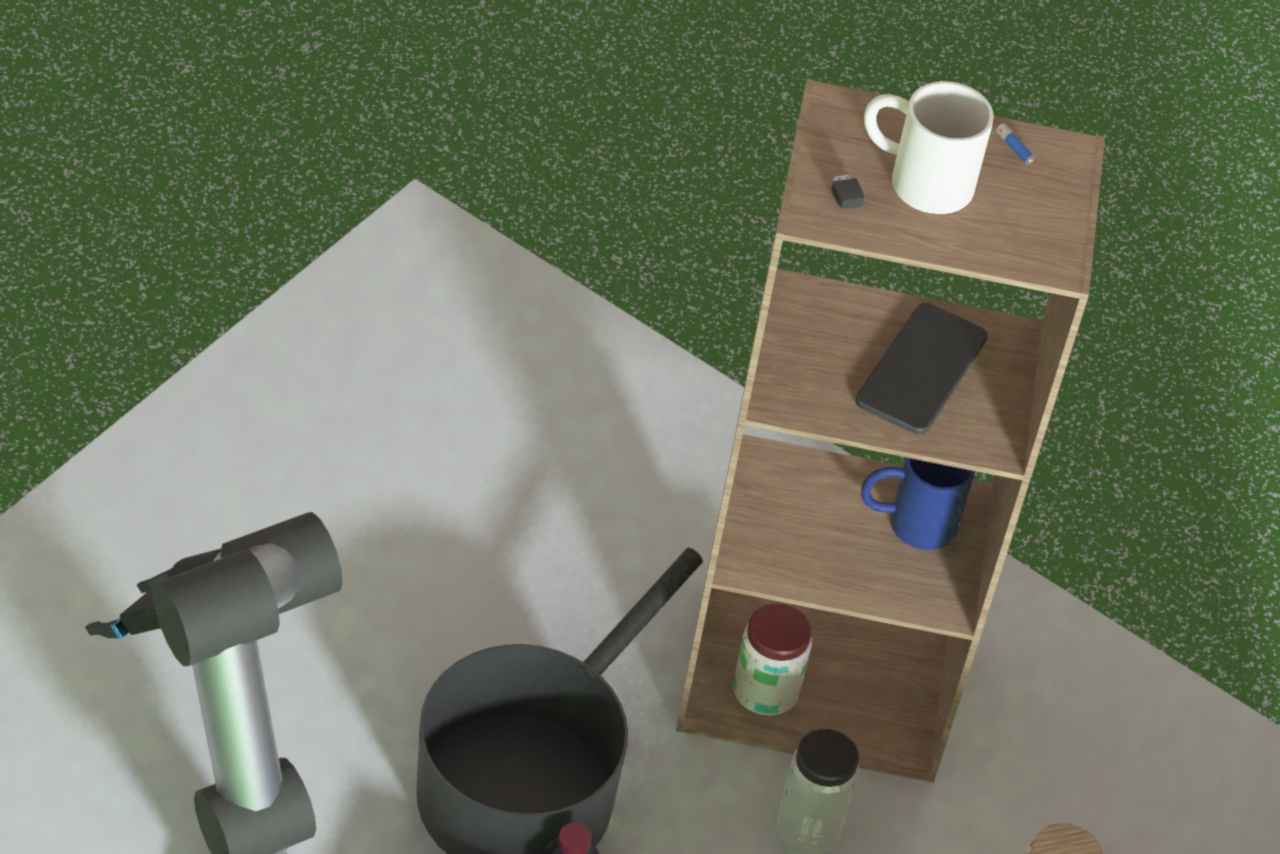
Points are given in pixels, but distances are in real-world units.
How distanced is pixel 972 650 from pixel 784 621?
8.69 inches

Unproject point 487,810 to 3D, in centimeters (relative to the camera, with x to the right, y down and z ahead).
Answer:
(-14.3, 35.9, 295.3)

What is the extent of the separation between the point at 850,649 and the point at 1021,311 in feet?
4.520

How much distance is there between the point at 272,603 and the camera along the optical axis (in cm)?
273.8

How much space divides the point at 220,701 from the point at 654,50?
2229 mm

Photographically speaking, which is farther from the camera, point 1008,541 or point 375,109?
point 375,109

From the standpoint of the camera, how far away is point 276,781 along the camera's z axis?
2.834 metres

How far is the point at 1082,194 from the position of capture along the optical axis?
2697 millimetres

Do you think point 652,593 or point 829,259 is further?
point 829,259

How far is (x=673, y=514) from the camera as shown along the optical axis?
3356 mm

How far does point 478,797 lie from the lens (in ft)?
10.144

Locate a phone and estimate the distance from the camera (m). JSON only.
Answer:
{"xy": [921, 368], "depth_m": 2.861}

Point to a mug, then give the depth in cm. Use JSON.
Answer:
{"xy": [936, 144], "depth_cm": 260.5}

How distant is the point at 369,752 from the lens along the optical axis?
10.227ft

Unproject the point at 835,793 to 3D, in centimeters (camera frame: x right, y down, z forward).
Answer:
(18.6, 34.9, 300.8)

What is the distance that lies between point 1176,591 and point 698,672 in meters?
1.208

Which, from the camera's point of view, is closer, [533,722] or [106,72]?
[533,722]

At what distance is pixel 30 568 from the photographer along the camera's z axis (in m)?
3.218

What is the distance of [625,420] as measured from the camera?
3434mm
